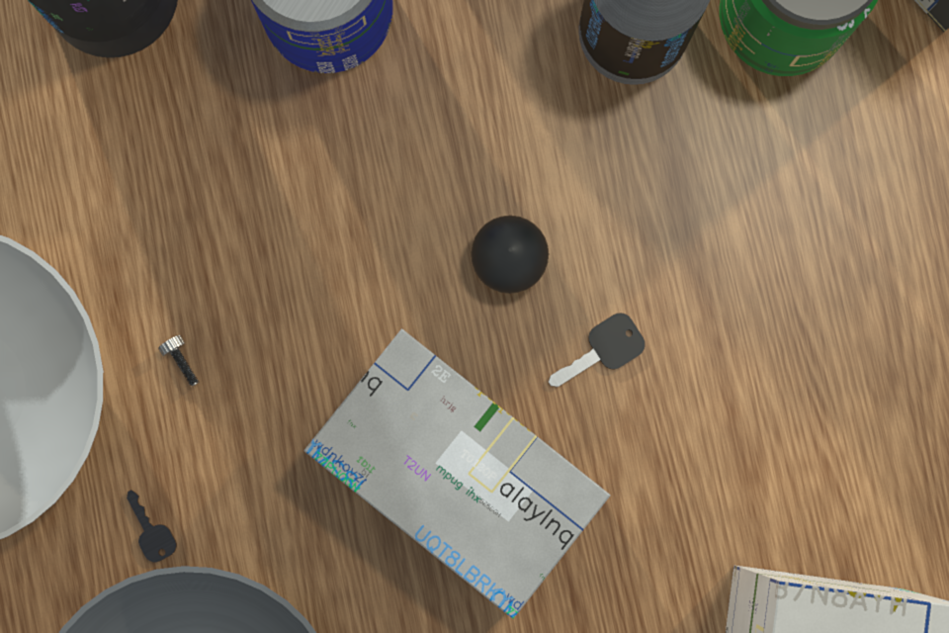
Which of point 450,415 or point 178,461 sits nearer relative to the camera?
point 450,415

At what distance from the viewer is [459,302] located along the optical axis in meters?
1.06

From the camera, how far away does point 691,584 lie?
41.44 inches

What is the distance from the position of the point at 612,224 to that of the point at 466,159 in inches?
3.54

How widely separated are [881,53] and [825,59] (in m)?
0.04

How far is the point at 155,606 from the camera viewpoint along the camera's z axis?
103.2 cm

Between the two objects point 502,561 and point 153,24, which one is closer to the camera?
point 502,561

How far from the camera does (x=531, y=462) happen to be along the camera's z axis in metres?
0.99

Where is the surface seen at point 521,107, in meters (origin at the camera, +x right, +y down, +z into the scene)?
(0.026, -0.118, 1.075)

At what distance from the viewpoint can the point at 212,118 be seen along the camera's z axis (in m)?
1.07

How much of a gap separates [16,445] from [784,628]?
436mm

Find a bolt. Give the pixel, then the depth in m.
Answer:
(179, 358), 1.053 m

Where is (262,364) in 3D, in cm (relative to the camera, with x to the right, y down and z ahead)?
(-11.8, 2.7, 106.3)

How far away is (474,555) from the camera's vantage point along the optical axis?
0.98 metres

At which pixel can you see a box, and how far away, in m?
(457, 473), 0.987 m

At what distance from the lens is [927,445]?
3.474 feet

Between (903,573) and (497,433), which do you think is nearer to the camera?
(497,433)

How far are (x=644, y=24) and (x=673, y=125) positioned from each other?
0.14m

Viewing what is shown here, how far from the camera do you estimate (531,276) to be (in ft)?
3.39
